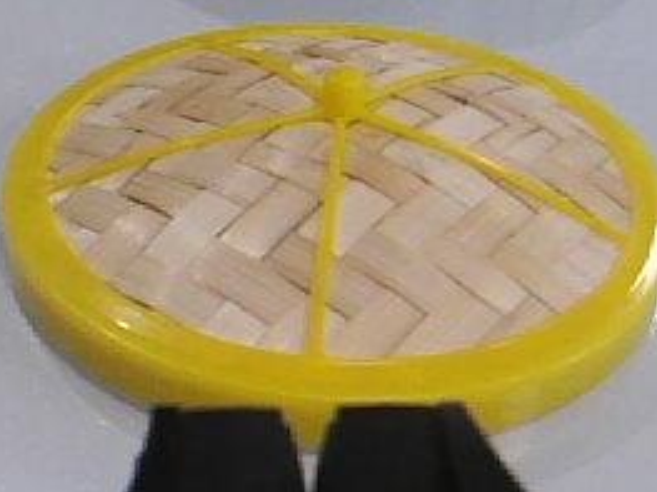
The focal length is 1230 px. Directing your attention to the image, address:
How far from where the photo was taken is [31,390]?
0.34 metres

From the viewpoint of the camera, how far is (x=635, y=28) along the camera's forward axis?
55.6 cm

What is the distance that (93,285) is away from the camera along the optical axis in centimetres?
34.8

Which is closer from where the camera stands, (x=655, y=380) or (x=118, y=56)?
(x=655, y=380)

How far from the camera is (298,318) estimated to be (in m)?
0.34

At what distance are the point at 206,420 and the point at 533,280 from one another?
258 mm

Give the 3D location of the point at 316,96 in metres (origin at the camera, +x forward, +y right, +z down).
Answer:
(0.406, -0.004, -0.050)

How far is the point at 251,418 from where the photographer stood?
0.11 meters

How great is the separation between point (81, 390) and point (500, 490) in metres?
0.26

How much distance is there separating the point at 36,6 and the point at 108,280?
228 millimetres

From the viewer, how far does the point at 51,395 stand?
342 millimetres

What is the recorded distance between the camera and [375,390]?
1.064ft

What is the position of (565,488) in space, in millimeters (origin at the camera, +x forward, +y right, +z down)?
(329, 62, 63)

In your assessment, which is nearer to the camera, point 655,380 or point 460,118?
point 655,380

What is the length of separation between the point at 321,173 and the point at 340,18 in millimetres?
189

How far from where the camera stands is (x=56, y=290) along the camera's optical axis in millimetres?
350

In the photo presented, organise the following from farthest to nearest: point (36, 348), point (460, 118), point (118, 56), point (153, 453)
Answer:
point (118, 56) > point (460, 118) > point (36, 348) > point (153, 453)

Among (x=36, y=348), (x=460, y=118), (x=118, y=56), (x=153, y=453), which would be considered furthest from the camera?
(x=118, y=56)

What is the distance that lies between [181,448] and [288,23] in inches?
15.87

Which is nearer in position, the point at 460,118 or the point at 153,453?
the point at 153,453

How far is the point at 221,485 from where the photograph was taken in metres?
0.10

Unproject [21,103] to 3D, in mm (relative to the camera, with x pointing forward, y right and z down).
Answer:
(467, -118, -55)

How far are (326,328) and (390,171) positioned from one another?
6.4 centimetres
